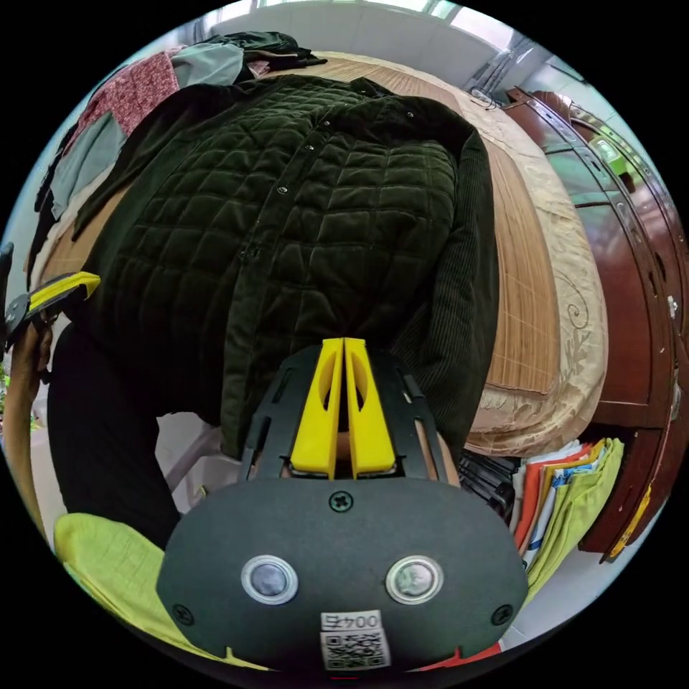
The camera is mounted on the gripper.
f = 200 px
- Can you tell how far the surface at (408, 275) is from the camera?
- Its depth is about 6.6 inches.
- Can you tell how far the surface at (383, 506) is from the camera?
- Its depth is about 1.7 inches.
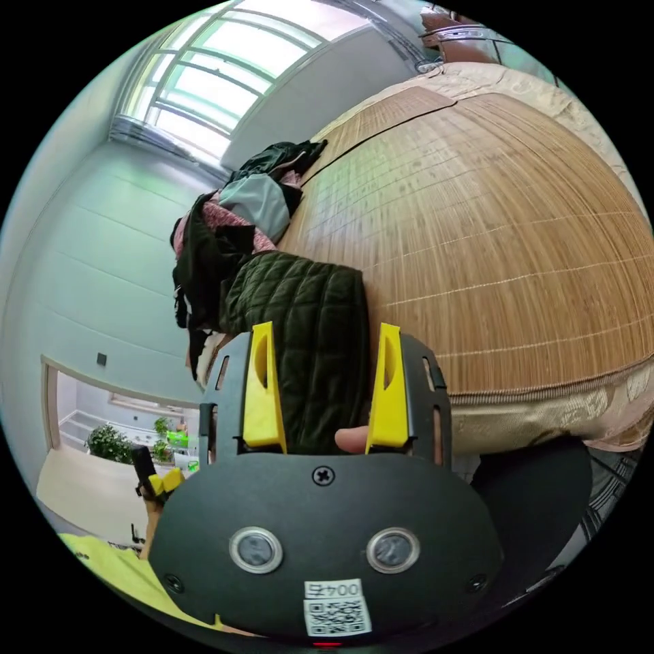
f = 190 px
- Can you tell how far the surface at (385, 182) is from the camera?
- Its depth is about 12.4 inches.
- Can you tell how far the surface at (486, 366) is from the camera?
- Its depth is about 5.5 inches.
